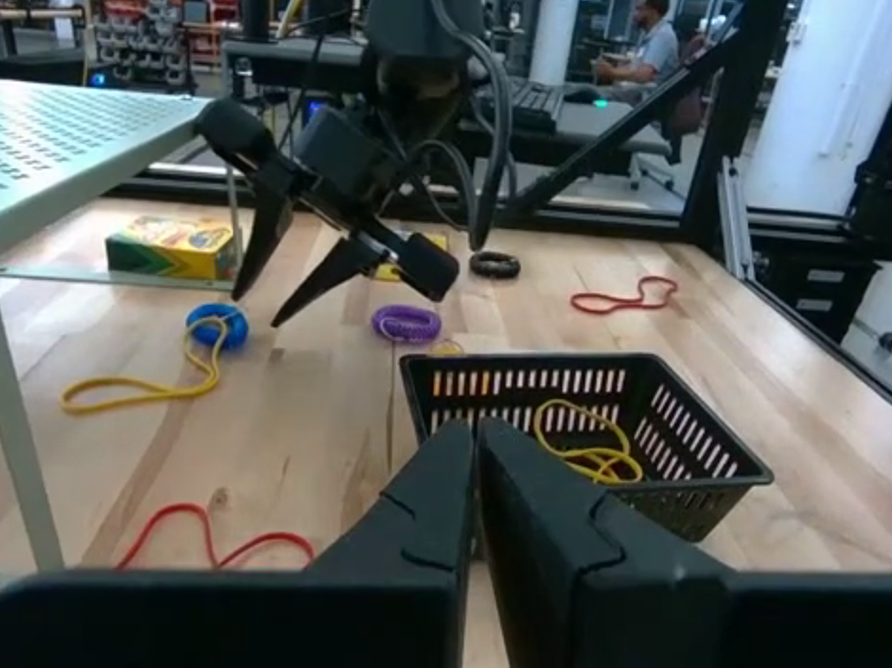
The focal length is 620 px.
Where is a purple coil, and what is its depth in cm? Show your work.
Pixel: (404, 324)
Edge pixels: (374, 323), (440, 323)
Size in pixels = 440 − 374 = 66 px
True size ≈ 5.3 cm
Depth = focal length × true size / size in pixels = 620 × 5.3 / 66 = 49.8 cm
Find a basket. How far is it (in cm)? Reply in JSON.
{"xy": [572, 381], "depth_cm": 36.2}
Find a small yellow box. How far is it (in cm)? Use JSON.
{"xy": [169, 248], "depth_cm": 52.9}
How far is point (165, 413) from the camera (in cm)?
36.4
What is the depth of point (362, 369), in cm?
42.9
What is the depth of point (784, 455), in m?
0.38
